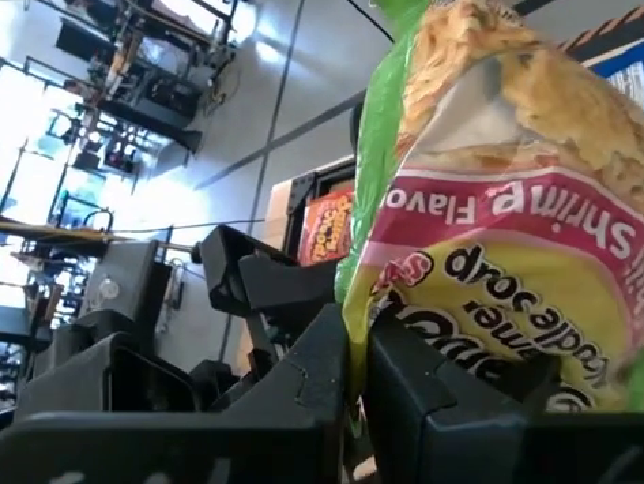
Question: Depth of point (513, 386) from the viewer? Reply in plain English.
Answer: Point (513, 386) lies at roughly 11.3 cm from the camera.

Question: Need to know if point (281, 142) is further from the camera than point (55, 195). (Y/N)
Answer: N

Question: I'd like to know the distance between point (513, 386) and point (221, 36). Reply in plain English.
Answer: Straight-line distance, point (513, 386) to point (221, 36): 495.7 cm.

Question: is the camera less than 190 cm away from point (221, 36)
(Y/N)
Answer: N

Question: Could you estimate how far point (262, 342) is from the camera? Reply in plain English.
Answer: Point (262, 342) has a depth from the camera of 18.5 cm.

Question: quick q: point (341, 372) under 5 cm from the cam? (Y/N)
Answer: N

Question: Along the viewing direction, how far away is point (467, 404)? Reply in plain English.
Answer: Along the camera's viewing axis, point (467, 404) is 6.1 cm out.

